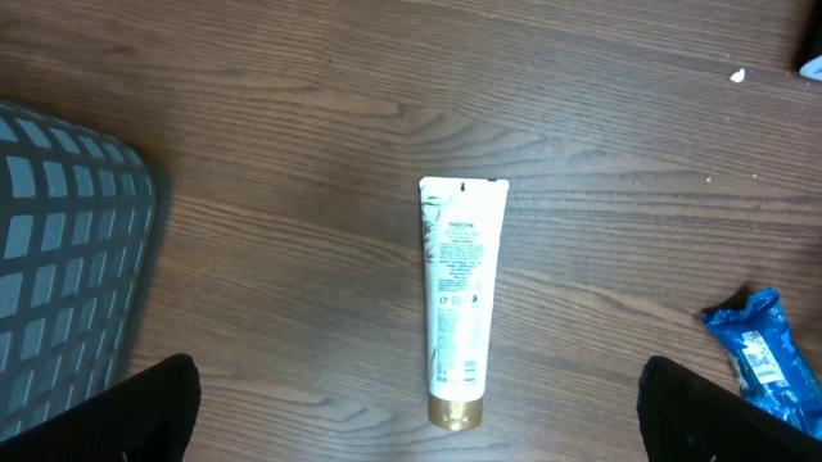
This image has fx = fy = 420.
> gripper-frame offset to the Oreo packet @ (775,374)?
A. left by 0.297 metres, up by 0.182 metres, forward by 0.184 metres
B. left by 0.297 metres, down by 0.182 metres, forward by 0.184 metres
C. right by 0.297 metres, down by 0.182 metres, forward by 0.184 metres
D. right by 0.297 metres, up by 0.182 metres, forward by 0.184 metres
C
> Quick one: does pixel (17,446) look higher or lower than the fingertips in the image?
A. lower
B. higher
A
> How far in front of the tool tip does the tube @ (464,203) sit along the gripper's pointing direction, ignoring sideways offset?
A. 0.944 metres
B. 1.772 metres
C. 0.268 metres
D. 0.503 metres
C
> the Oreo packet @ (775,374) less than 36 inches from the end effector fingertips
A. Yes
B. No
A
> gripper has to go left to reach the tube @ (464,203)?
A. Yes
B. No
B
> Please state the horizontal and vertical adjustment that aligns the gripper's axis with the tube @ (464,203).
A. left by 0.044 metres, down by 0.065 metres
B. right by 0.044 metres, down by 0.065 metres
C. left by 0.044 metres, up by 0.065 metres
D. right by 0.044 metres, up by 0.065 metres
B
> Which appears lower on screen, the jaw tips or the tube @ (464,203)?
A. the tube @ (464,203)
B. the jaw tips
B
